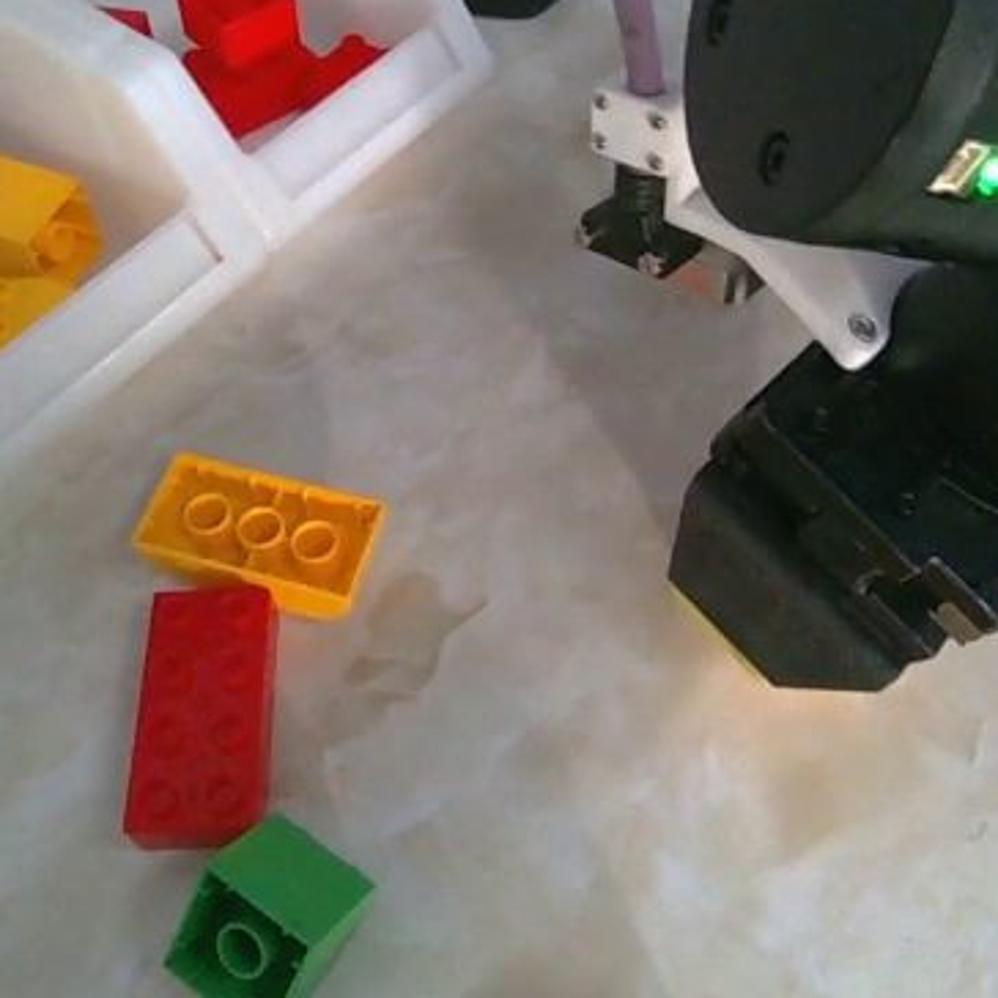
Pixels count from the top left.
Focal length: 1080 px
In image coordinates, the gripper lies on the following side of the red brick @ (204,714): right.
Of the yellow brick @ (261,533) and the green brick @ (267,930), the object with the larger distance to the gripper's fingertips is the yellow brick.
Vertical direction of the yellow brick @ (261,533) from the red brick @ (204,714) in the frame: up
